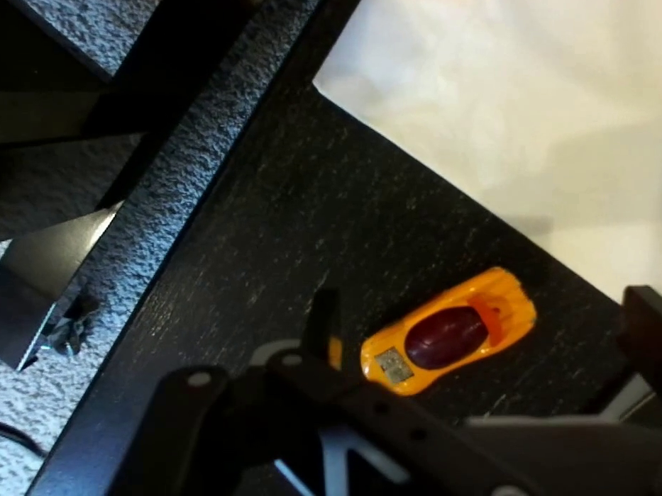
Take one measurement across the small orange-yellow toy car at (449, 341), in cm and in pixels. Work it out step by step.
Actual size ≈ 2.7 cm
Edges: (430, 302), (461, 365)
Size in pixels = √((461 − 430)² + (365 − 302)²) = 70 px
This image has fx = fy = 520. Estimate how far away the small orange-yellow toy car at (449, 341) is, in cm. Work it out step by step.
Depth = focal length × actual size / size in pixels = 520 × 2.7 / 70 = 20.1 cm
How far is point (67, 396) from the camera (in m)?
0.760
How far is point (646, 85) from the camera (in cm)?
18.1
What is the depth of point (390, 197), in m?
0.202
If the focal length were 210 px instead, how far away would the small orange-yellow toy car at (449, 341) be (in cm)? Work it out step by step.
Depth = focal length × actual size / size in pixels = 210 × 2.7 / 70 = 8.1 cm
